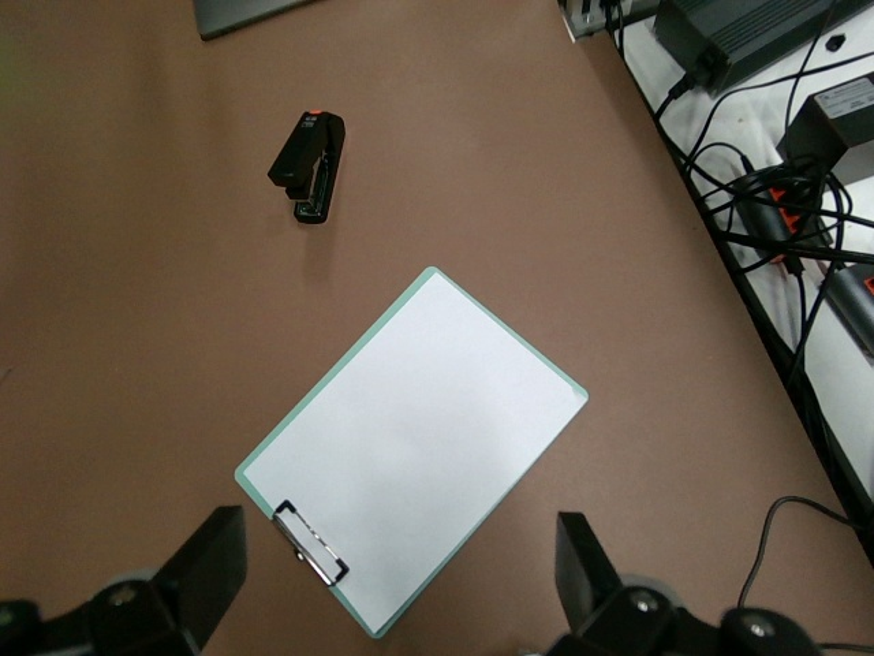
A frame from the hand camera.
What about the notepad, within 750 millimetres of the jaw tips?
yes
